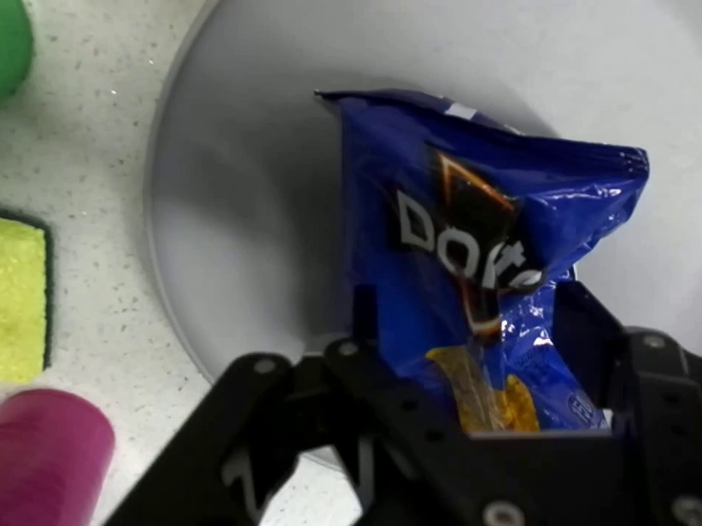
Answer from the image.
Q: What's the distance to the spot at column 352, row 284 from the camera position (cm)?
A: approximately 19.2 centimetres
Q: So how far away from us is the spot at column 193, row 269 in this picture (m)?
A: approximately 0.218 metres
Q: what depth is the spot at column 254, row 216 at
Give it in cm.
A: approximately 21.4 centimetres
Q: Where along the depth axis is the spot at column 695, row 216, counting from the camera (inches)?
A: approximately 8.6 inches
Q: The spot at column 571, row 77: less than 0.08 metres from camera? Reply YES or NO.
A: NO
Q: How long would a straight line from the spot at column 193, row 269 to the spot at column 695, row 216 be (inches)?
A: approximately 8.2 inches
